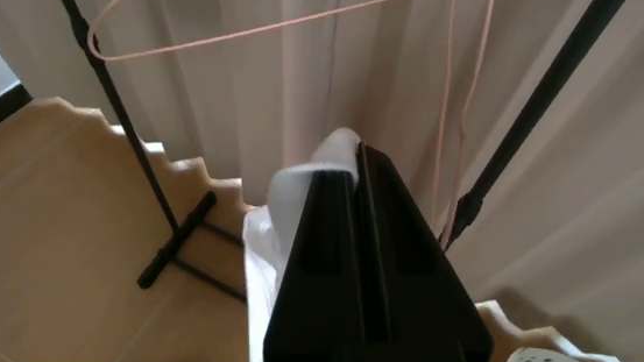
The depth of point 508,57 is 596 mm.
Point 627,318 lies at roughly 955 mm from the camera.
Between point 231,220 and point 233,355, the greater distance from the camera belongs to point 231,220.
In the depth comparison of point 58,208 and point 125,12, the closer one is point 125,12.
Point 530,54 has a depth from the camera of 560 mm.
